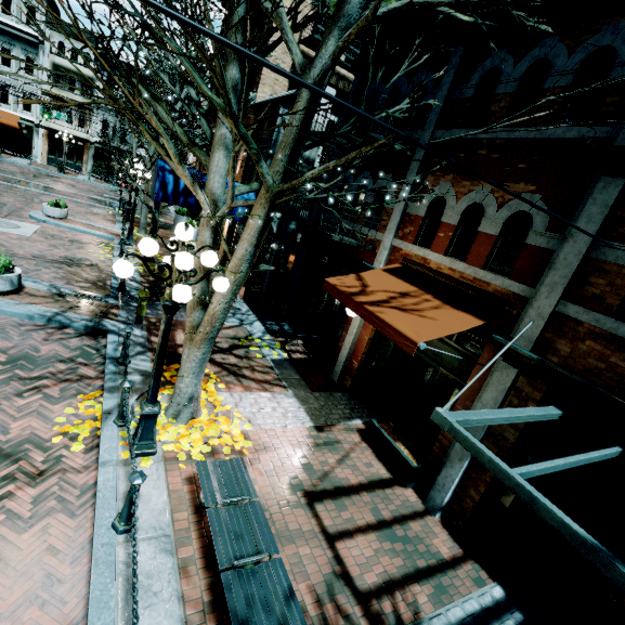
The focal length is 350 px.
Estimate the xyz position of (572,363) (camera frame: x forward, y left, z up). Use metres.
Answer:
(4.85, -3.61, -0.71)

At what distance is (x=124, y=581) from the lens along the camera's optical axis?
12.4 ft

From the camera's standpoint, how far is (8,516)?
415 cm

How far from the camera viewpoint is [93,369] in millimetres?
7239

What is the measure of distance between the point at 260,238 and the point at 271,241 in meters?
7.66

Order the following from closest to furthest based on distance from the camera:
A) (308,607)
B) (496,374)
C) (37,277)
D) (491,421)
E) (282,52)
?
(491,421), (308,607), (496,374), (37,277), (282,52)

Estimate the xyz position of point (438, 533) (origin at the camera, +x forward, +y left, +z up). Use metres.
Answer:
(5.88, -2.14, -3.77)

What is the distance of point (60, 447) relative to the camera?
525 centimetres

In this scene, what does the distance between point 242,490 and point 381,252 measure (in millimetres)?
6361

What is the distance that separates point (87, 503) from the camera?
460 centimetres

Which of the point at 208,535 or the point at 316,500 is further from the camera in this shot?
the point at 316,500

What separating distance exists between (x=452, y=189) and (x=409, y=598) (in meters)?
7.27

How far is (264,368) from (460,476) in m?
5.28

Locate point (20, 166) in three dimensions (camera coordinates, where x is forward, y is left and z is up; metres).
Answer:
(28.71, 24.36, 12.15)

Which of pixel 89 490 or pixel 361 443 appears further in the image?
pixel 361 443

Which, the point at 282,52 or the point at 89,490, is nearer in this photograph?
the point at 89,490

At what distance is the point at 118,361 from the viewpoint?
742 cm

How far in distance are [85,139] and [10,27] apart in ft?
29.3

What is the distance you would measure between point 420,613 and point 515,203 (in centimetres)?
654

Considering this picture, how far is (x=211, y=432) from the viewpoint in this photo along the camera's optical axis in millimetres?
6371

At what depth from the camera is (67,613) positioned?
3.49 metres

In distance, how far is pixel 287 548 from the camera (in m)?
4.76

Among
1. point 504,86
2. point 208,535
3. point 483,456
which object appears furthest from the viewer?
point 504,86
